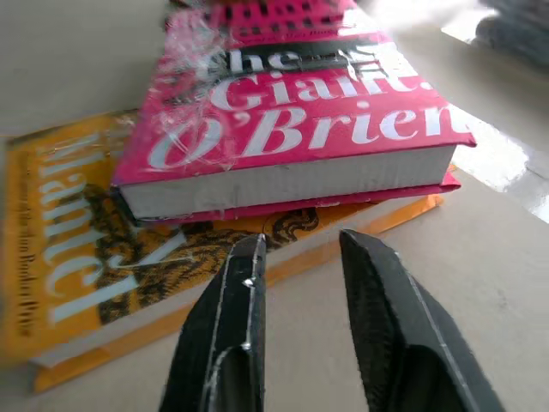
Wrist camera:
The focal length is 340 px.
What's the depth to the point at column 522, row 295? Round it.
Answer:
16 centimeters
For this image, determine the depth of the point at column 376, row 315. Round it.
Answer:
7 centimeters
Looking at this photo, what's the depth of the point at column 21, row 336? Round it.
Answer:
13 centimeters
